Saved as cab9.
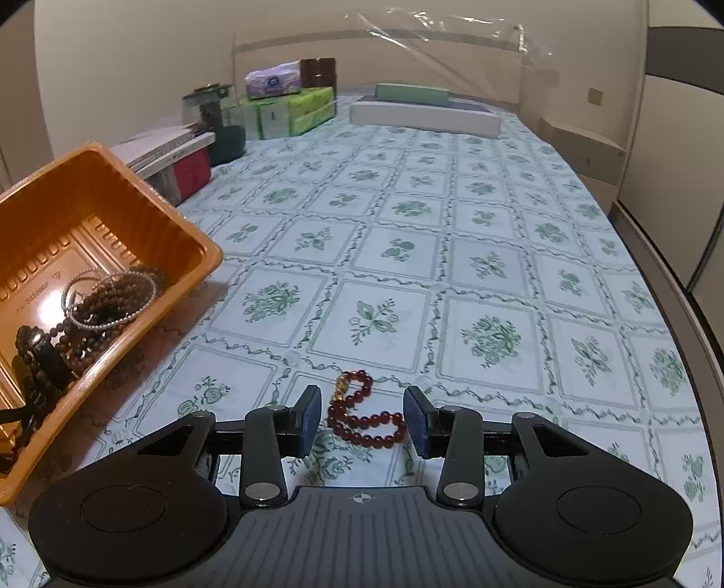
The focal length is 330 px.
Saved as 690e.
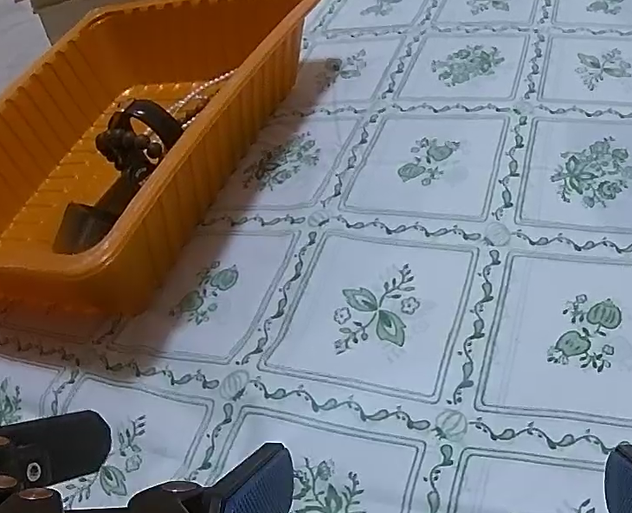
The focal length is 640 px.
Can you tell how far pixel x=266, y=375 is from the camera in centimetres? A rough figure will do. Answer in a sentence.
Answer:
The camera is separated from pixel x=266, y=375 by 26 cm.
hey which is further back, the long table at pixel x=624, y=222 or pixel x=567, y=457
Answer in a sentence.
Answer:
Of the long table at pixel x=624, y=222 and pixel x=567, y=457, the one farther from the camera is the long table at pixel x=624, y=222.
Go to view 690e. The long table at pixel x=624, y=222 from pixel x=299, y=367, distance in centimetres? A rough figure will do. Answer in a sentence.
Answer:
The distance separating the long table at pixel x=624, y=222 and pixel x=299, y=367 is roughly 16 cm.
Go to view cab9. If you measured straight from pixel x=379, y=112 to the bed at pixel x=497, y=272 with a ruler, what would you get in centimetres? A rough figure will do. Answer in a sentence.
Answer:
The real-world distance between pixel x=379, y=112 and the bed at pixel x=497, y=272 is approximately 60 cm.
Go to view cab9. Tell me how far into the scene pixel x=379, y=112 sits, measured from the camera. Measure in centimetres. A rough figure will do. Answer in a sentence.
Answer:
In camera coordinates, pixel x=379, y=112 has a depth of 71 cm.
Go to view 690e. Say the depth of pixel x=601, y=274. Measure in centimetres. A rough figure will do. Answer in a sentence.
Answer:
In camera coordinates, pixel x=601, y=274 has a depth of 26 cm.
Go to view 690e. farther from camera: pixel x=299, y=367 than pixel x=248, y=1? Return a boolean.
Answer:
False
